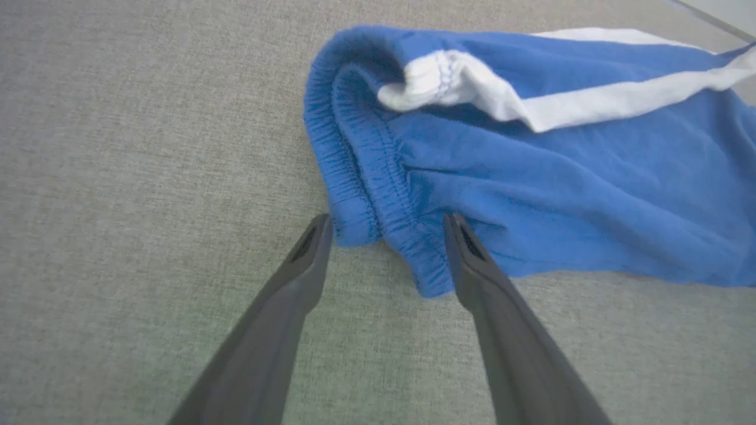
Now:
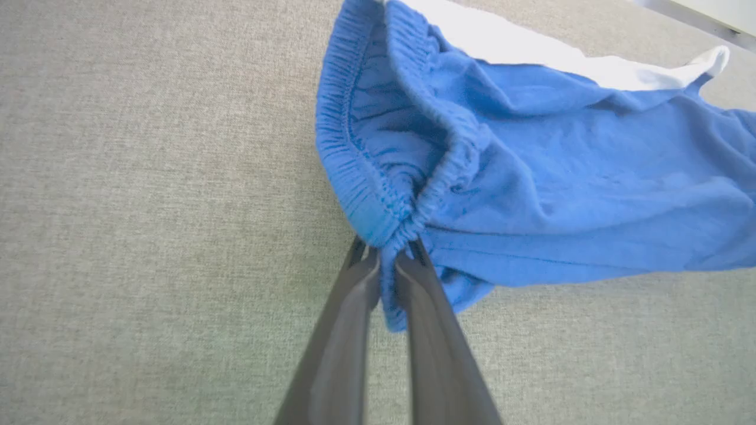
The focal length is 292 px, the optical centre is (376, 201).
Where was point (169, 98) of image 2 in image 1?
[175, 74]
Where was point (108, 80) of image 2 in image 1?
[112, 50]
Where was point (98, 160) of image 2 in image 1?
[89, 137]
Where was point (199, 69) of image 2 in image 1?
[212, 45]
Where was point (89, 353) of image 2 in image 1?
[53, 358]
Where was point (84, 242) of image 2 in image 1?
[61, 230]
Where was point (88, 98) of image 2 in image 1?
[88, 68]
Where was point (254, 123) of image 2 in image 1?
[266, 110]
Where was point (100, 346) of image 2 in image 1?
[65, 351]
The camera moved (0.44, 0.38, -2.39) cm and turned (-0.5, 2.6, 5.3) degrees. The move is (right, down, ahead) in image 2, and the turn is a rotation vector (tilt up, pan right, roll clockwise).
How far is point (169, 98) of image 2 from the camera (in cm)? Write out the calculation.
Match in image 1: (175, 74)
Lens distortion: small
Without the rotation = (175, 74) rotated by (0.5, -2.6, -5.3) degrees = (142, 87)
Parallax in x = 142 - 169 = -27 px
Pixels from centre = 142 - 376 = -234 px
Depth = (focal length * move right - pixels from centre * move ahead) / parallax = (292 * 0.44 - (-234) * (-2.39)) / (-27) = (128.48 - 559.26) / (-27) = -430.78 / (-27) = 16.0 cm
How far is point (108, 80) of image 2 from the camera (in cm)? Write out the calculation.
Match in image 1: (112, 50)
Lens distortion: too large to triangulate
Depth by eye ~ 16.0 cm
